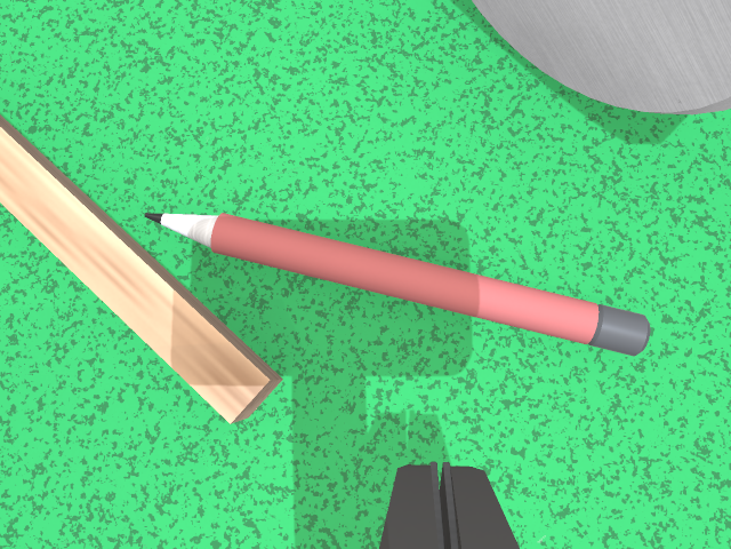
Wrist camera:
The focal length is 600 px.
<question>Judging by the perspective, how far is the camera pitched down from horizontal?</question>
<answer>81°</answer>
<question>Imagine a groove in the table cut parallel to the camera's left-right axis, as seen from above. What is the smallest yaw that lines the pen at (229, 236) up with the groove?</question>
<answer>14°</answer>
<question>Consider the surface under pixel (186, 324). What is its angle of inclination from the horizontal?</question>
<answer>0°</answer>
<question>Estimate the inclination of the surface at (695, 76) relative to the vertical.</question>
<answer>0°</answer>
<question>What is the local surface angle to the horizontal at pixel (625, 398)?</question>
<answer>0°</answer>
